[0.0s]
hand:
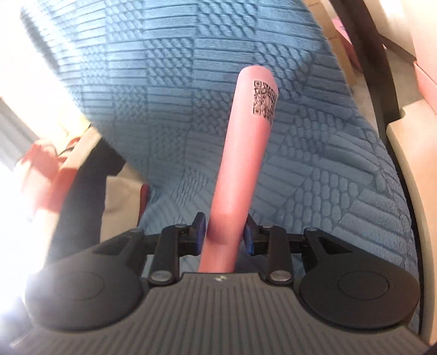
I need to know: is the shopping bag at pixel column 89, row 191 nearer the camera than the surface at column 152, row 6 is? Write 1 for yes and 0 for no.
0

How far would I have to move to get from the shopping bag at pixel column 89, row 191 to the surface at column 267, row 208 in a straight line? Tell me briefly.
Roughly 266mm.

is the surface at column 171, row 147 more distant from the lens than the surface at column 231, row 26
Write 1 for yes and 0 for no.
1

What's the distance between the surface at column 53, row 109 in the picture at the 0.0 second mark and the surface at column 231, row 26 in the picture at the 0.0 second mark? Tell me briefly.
Close to 2303mm.

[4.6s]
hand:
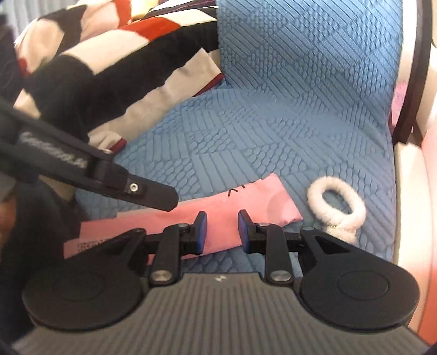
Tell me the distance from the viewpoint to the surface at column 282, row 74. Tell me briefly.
It's roughly 319mm from the lens.

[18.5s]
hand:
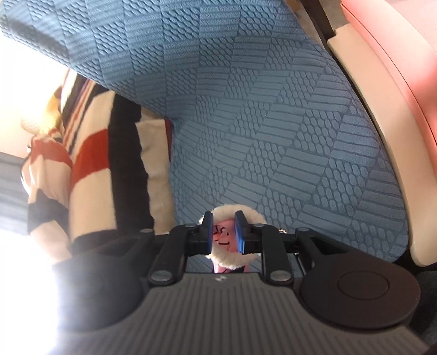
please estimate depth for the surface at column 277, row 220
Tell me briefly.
Roughly 240mm.

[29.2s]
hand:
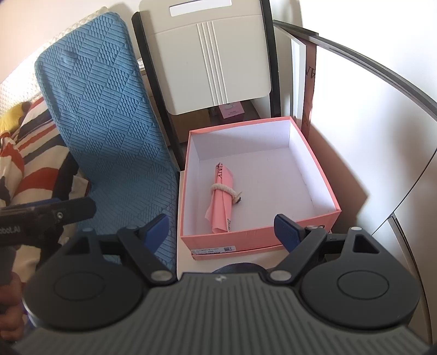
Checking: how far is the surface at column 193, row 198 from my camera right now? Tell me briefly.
Maybe 474mm.

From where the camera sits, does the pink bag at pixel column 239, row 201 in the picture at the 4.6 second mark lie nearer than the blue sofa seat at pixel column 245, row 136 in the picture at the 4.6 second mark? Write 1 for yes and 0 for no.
1

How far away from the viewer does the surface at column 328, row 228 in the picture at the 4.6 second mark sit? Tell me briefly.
144mm.

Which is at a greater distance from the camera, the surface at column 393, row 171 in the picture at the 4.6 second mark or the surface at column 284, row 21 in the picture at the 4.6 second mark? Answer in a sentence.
It's the surface at column 284, row 21 in the picture at the 4.6 second mark.

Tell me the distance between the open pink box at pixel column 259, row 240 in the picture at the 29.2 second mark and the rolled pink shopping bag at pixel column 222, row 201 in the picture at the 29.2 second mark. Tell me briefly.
Roughly 135mm in a straight line.

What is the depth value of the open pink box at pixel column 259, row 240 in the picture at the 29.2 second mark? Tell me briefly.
The depth is 352mm.

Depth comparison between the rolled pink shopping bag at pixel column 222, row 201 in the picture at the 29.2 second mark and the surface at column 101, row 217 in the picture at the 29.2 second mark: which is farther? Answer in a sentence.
It would be the surface at column 101, row 217 in the picture at the 29.2 second mark.

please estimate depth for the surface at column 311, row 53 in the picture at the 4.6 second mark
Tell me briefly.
Approximately 270mm.

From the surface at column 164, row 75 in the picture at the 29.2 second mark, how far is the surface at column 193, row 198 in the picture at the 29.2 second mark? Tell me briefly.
approx 311mm

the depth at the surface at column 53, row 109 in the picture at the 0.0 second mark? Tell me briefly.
Approximately 1519mm.

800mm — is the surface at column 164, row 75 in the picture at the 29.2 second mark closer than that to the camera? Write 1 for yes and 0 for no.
1

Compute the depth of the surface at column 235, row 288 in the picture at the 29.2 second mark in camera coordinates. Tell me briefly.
I'd estimate 52mm.

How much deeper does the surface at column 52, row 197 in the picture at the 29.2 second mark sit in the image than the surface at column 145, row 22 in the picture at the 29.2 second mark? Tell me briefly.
by 99mm

